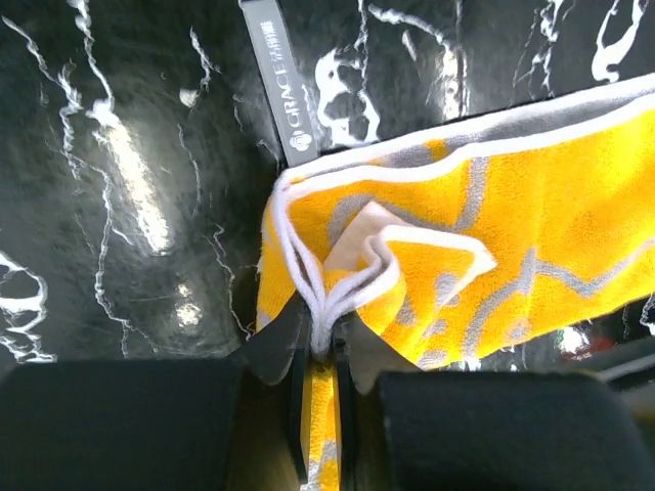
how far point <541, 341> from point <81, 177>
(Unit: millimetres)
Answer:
257
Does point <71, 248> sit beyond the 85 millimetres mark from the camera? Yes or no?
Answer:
yes
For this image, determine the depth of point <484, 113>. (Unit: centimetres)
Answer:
17.9
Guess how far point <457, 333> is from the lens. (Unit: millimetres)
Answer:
210
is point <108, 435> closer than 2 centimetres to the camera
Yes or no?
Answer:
no
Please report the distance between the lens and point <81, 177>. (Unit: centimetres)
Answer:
15.4
